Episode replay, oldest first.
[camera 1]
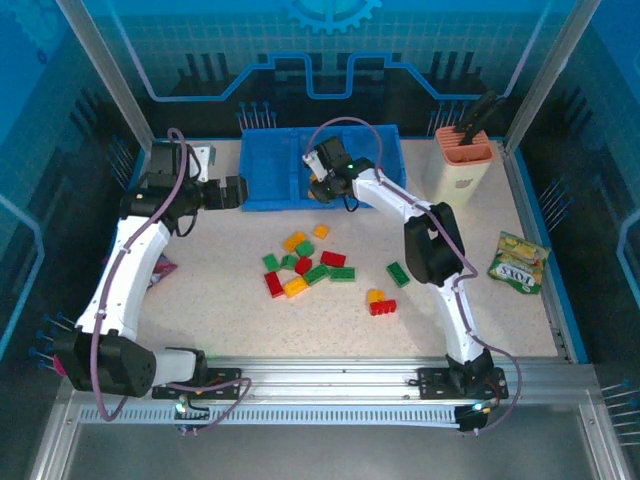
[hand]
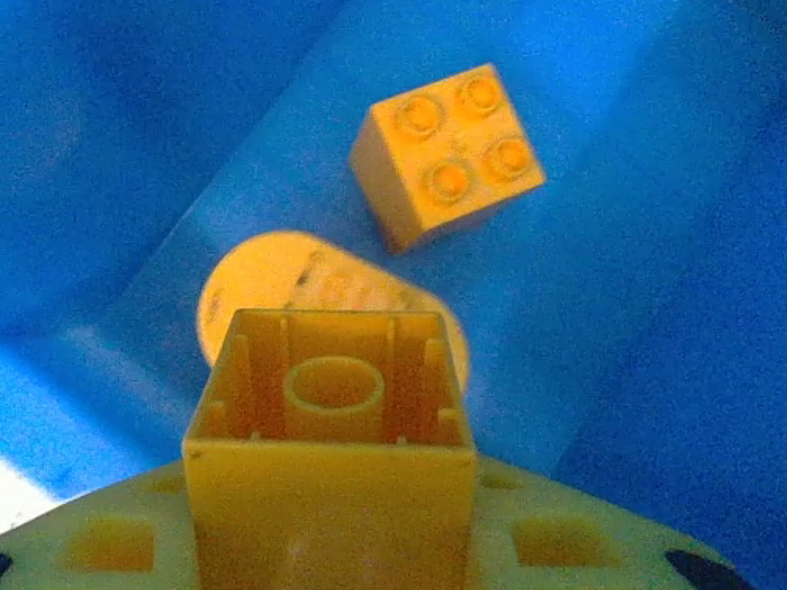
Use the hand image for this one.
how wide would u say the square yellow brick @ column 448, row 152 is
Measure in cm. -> 3.1 cm
